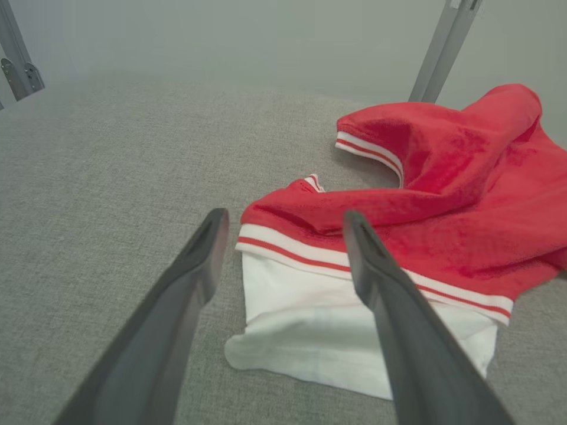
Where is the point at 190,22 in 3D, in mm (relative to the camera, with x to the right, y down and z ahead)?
(-206, -423, 613)

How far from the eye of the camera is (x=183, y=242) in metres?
0.18

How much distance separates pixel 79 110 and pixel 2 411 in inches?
10.85

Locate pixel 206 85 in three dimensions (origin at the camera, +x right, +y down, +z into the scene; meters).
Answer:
(-0.100, -0.165, 0.365)

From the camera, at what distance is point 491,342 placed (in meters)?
0.15

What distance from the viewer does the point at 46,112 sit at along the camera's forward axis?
0.29 m

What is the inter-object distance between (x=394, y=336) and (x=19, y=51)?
1.00m

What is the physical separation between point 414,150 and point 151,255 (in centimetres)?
18.1

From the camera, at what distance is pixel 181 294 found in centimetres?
7.2

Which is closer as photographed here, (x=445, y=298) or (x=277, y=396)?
(x=277, y=396)

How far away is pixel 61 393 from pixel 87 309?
3.9 cm

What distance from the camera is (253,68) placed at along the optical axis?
670 mm

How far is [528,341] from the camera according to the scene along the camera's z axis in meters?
0.16

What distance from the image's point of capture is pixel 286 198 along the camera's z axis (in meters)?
0.17

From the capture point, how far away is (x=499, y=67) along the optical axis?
2.067 ft

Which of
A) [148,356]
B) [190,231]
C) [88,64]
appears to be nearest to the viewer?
[148,356]

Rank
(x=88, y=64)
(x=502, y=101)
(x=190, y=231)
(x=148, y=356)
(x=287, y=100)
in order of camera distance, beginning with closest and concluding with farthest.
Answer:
(x=148, y=356)
(x=190, y=231)
(x=502, y=101)
(x=287, y=100)
(x=88, y=64)

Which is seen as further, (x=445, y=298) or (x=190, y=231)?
(x=190, y=231)

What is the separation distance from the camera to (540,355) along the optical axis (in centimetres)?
15.7

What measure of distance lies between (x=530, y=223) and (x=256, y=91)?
31.1 cm

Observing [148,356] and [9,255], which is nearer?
[148,356]

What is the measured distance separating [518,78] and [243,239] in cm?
80.3

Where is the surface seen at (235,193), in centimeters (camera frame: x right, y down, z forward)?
(-3.6, -1.4, 21.6)
